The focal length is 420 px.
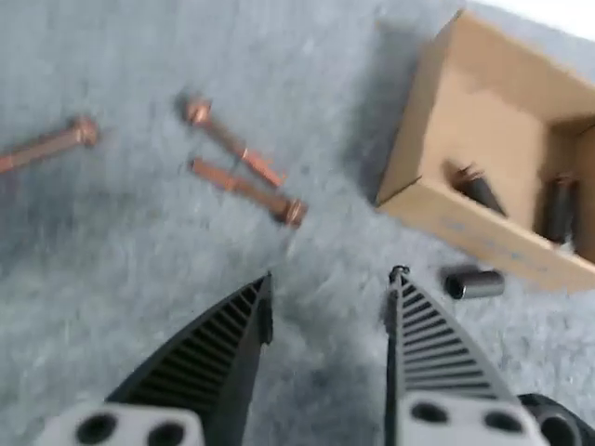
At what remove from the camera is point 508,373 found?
10.89 inches

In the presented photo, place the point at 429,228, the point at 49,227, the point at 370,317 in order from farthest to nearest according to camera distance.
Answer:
the point at 429,228
the point at 370,317
the point at 49,227

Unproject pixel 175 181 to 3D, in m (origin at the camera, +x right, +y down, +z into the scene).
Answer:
(-0.073, -0.024, 0.252)

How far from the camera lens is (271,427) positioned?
227 millimetres

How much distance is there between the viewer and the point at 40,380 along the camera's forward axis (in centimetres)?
20.3

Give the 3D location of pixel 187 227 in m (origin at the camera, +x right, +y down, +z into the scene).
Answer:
(-0.064, 0.003, 0.246)

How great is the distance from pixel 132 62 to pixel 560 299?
33.8cm

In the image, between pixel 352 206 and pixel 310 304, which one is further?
pixel 352 206

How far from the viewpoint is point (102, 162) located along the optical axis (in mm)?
243

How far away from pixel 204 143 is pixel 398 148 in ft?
0.434

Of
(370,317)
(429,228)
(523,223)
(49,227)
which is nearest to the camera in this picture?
(49,227)

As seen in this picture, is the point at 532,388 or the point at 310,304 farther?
the point at 532,388

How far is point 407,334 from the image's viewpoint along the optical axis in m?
0.098

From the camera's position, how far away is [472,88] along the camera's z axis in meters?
0.346

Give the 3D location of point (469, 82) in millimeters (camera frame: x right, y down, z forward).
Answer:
(141, -115, 346)

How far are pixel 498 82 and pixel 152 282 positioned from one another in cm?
30.4

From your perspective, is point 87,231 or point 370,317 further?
point 370,317

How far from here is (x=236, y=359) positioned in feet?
0.310

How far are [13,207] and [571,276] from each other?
0.334 meters

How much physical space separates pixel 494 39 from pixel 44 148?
307 millimetres

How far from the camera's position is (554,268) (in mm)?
270

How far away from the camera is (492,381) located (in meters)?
0.083

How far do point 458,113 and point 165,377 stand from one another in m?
0.313
